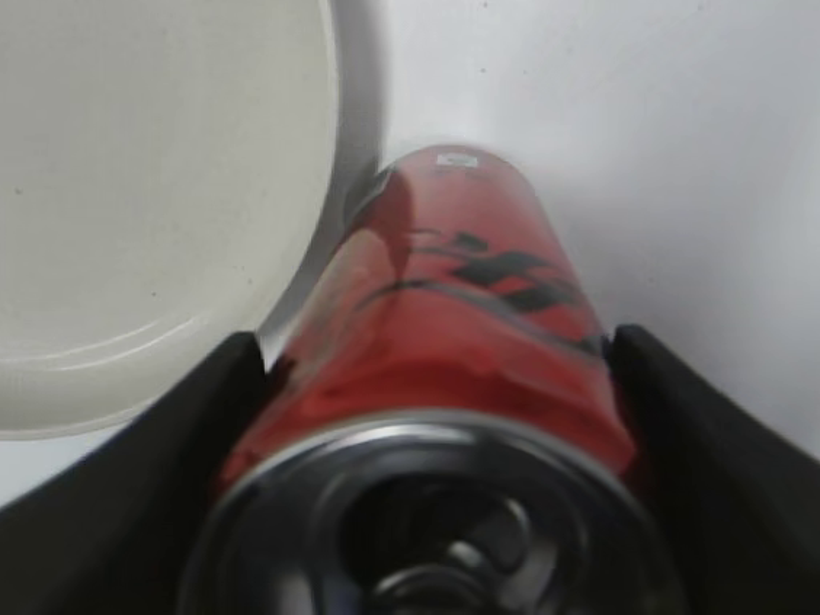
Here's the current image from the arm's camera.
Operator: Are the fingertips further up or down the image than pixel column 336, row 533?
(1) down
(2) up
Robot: (2)
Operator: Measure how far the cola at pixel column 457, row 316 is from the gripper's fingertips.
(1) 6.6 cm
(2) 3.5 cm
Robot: (2)
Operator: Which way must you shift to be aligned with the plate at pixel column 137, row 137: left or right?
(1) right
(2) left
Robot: (2)
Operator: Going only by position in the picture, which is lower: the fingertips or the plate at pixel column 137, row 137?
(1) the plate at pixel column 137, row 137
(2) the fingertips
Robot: (2)
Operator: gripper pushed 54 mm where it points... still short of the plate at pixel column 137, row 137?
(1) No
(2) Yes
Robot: (2)
